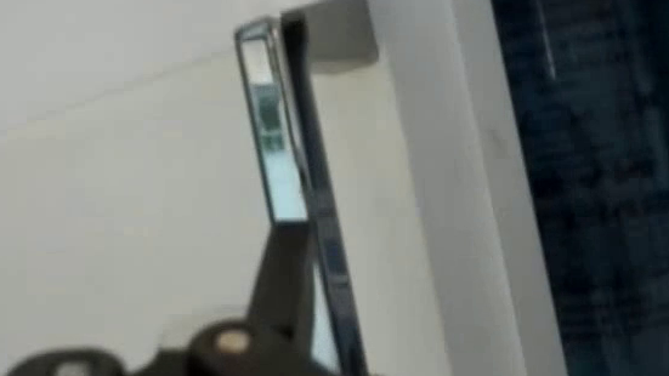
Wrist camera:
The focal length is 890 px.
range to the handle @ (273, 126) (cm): 18.4
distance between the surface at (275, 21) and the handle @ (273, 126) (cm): 2.2
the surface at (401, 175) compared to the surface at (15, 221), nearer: surface at (401, 175)
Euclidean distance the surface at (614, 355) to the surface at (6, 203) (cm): 20.4
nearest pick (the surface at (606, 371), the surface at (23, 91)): surface at (606, 371)
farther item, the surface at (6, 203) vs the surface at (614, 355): surface at (6, 203)
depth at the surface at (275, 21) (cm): 18.4
